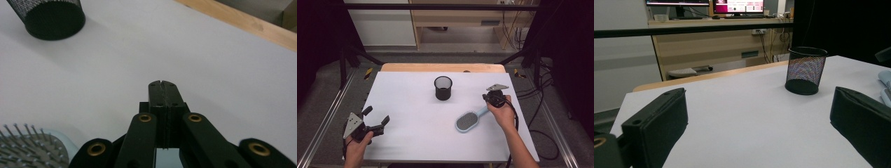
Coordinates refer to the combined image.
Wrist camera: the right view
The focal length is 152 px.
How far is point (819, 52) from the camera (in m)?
0.362
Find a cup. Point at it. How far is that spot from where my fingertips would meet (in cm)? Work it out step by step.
Where the fingertips would meet: pixel (756, 92), depth ≈ 11.2 cm
Cup: pixel (805, 70), depth ≈ 33.6 cm
Forward = object depth - fingertip depth = 33.6 - 11.2 = 22.4 cm
Right of the fingertips ≈ 13.1 cm
Down from the fingertips ≈ -3.6 cm
Straight-line distance = sqrt(forward^2 + right^2 + down^2) = sqrt(22.4^2 + 13.1^2 + (-3.6)^2) = 26.2 cm
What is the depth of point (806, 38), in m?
1.491
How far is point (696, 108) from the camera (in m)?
0.310
